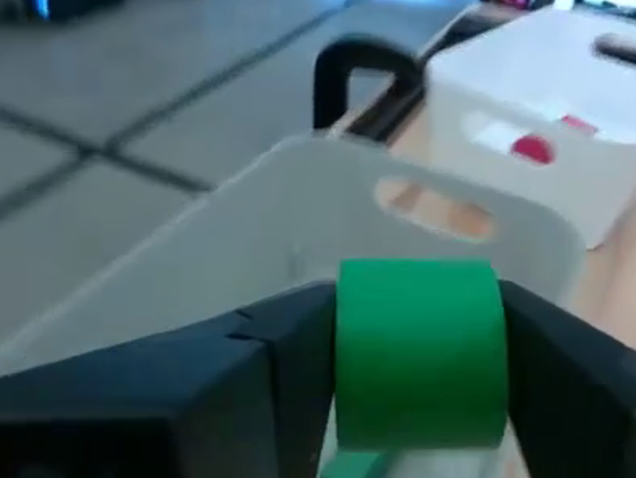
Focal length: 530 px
The distance from the camera to the green block at (x=418, y=343) is 4 inches.
